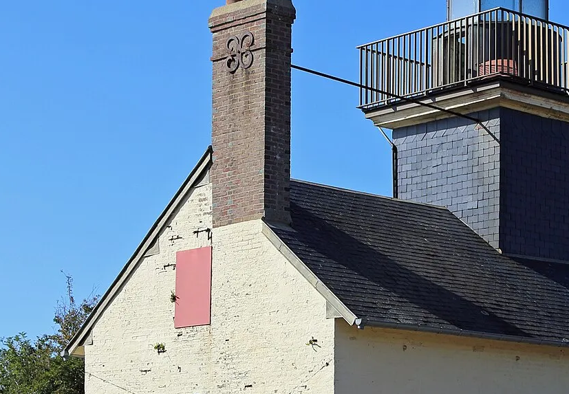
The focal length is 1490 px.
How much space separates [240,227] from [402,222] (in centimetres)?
308

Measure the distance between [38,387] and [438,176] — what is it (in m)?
7.46

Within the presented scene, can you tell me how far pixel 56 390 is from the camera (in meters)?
24.4

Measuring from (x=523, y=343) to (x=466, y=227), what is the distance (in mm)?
3186

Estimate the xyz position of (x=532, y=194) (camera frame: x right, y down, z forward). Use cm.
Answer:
(361, -4, 2150)

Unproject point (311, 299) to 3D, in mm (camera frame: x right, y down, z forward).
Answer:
(309, 1173, 17051)

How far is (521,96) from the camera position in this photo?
21239 mm

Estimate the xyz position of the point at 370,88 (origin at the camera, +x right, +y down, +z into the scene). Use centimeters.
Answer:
(128, -163, 2221)

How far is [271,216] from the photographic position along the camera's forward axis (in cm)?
1786

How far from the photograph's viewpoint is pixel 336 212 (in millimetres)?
19374

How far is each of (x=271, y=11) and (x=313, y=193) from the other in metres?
2.67

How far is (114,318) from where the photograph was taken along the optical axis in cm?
2007

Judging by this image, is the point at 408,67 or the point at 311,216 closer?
the point at 311,216

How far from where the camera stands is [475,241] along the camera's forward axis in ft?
69.3

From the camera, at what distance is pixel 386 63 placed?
22614 millimetres

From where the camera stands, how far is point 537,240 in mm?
21538

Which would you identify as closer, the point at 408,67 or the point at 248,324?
the point at 248,324

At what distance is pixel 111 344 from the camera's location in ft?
65.7

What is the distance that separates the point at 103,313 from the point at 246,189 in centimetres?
340

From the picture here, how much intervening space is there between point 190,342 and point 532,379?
14.4 feet
